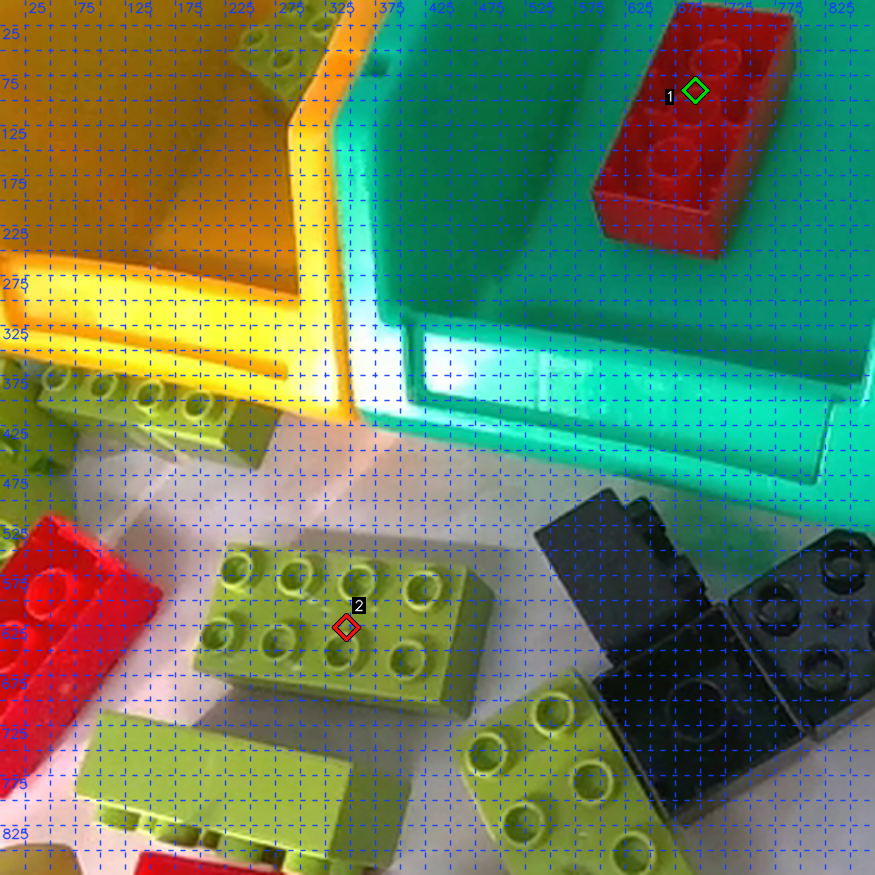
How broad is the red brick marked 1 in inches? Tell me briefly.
About 1.3 inches.
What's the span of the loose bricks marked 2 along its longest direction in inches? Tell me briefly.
Somewhere around 2.6 inches.
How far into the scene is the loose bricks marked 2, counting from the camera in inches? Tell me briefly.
9.2 inches from the camera.
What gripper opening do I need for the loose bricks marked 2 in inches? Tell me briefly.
roughly 1.3 inches
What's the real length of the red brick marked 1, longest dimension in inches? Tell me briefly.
I'd guess 2.6 inches.
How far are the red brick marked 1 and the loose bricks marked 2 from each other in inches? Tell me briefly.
It's about 6.2 inches.
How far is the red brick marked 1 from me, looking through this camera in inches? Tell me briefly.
Roughly 10.1 inches from the viewpoint.
